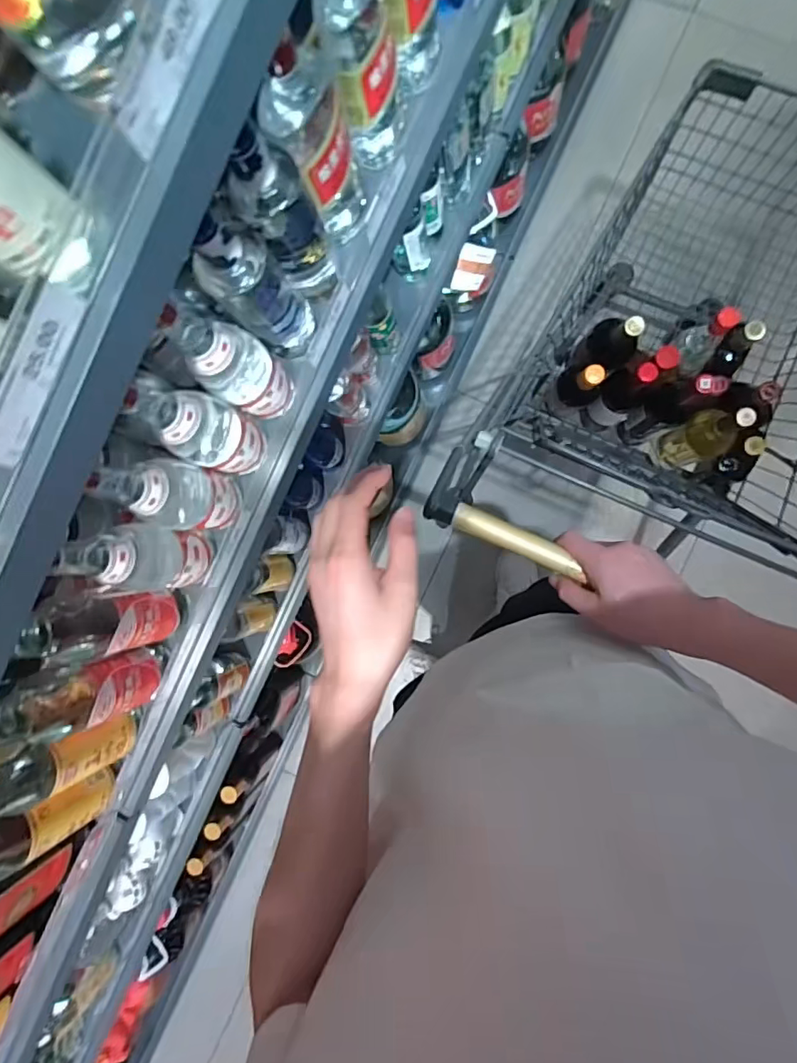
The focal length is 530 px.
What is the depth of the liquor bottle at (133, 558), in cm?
54.4
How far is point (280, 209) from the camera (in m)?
0.489
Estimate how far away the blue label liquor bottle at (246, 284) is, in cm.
52.4
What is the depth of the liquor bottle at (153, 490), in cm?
55.5
